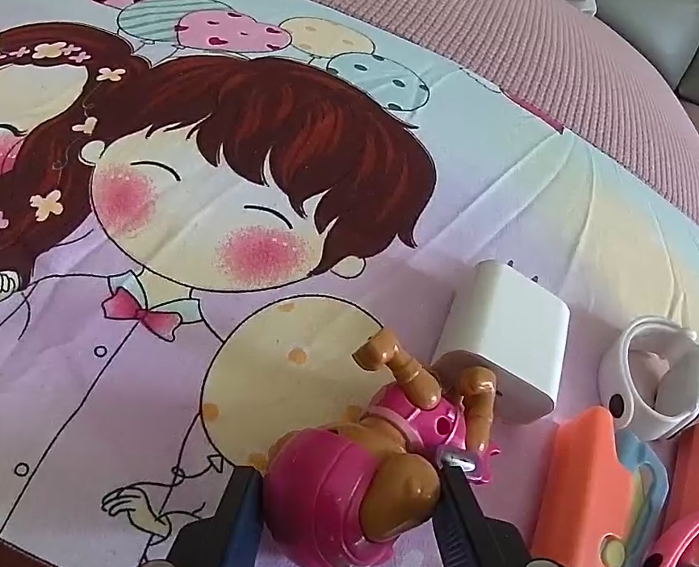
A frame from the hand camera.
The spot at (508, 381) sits 15.0cm from the camera.
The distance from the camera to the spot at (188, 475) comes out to 12.4cm.
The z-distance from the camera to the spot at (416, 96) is 26.1cm.
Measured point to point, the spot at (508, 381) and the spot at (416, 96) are 17.5cm apart.
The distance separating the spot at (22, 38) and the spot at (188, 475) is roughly 24.1cm.
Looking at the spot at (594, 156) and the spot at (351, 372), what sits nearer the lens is the spot at (351, 372).
